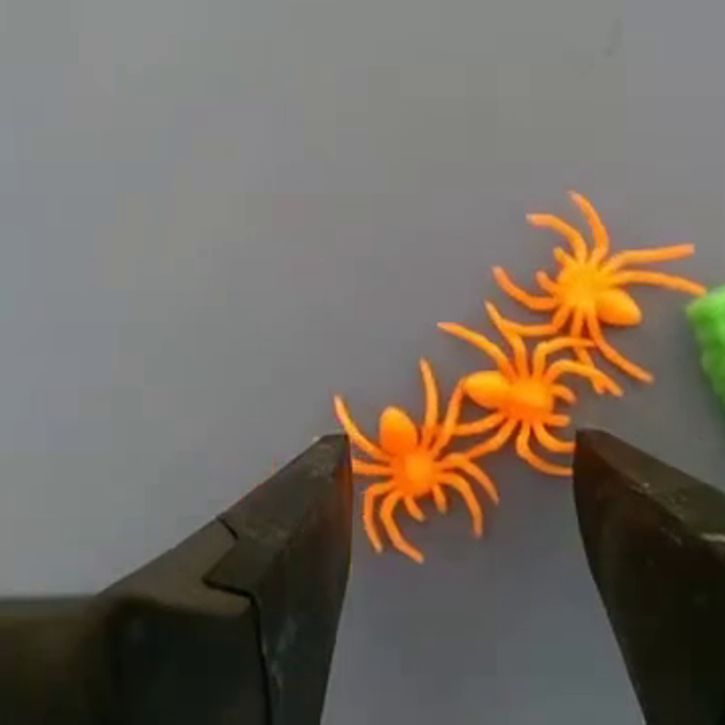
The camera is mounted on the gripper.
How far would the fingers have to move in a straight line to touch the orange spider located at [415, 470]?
The orange spider located at [415, 470] lies roughly 11 millimeters from the fingertips.
